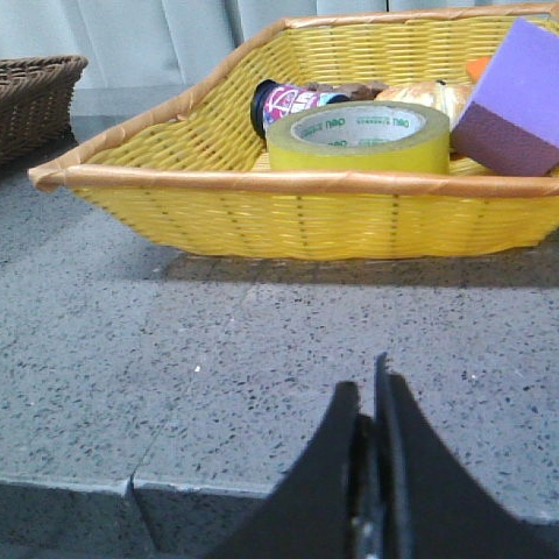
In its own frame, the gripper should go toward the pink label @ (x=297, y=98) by 54 mm left and 37 mm up.
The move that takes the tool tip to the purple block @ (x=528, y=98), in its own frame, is 86 mm right, 46 mm up and 228 mm forward.
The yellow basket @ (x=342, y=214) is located 176 mm from the end effector's fingertips.
